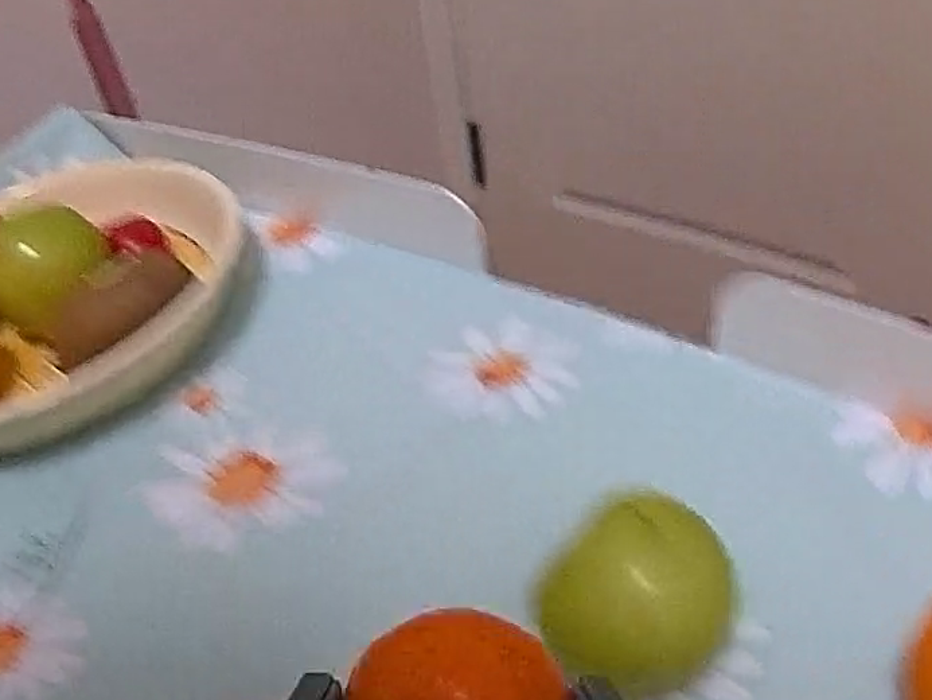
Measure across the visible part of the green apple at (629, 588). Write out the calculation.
True size ≈ 4.6 cm
Edges: (572, 539), (709, 658)
Size in the image = sqrt((709 - 572)^2 + (658 - 539)^2) = 181 px
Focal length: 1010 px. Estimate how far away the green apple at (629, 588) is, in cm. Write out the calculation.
Distance from the camera = focal length * true size / size in the image = 1010 * 4.6 / 181 = 25.7 cm
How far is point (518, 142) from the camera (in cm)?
148.9
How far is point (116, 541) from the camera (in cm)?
33.5
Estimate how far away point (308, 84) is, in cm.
129.7
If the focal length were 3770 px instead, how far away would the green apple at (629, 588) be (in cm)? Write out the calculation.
Distance from the camera = focal length * true size / size in the image = 3770 * 4.6 / 181 = 95.8 cm
